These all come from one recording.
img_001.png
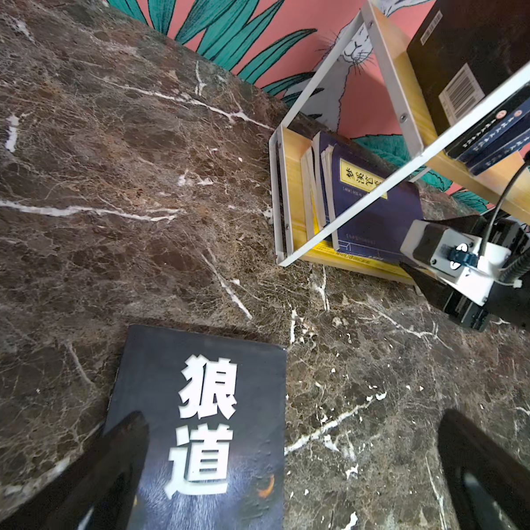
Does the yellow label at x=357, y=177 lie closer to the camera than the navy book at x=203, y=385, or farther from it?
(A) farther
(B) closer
(A)
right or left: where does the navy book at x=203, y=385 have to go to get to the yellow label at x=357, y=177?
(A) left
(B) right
(B)
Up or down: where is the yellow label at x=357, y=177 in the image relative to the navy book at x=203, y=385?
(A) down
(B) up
(B)
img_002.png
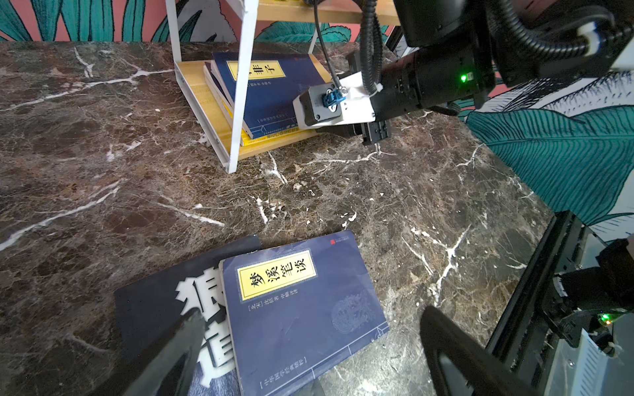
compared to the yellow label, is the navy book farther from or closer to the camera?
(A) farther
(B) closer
(A)
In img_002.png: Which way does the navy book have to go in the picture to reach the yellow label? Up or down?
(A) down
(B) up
(A)
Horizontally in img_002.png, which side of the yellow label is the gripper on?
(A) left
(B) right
(B)
